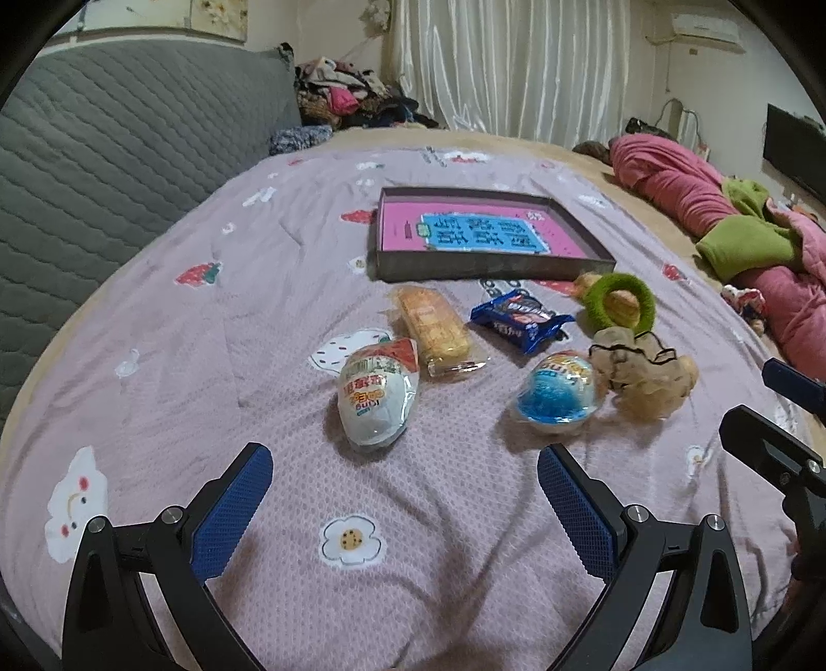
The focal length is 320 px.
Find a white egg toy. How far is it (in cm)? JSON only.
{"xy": [377, 395], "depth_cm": 17.2}
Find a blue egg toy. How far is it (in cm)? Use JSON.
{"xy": [560, 395], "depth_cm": 17.0}
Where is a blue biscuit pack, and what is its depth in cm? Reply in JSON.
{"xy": [522, 320], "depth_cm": 24.7}
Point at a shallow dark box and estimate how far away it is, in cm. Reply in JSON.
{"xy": [589, 265], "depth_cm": 33.6}
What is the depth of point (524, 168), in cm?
72.5
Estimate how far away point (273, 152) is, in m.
1.010
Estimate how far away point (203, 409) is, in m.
0.201
